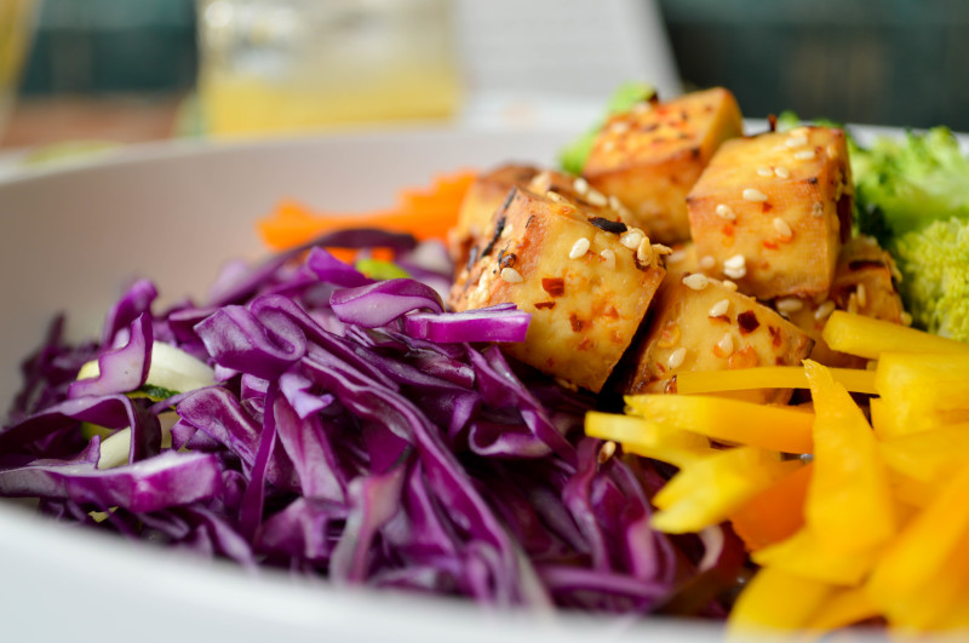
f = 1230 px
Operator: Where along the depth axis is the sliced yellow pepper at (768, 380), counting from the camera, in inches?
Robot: 6.5
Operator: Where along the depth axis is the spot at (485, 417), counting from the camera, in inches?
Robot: 6.5
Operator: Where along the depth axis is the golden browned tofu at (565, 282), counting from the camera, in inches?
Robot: 6.6
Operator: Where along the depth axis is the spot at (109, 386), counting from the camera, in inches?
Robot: 6.9
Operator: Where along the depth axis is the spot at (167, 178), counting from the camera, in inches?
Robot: 9.8
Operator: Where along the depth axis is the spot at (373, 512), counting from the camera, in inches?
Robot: 5.8
